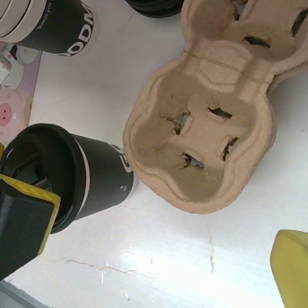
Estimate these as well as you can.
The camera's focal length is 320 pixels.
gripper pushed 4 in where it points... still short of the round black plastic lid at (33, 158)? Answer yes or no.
Yes.
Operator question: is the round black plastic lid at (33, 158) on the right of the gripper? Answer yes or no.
No.
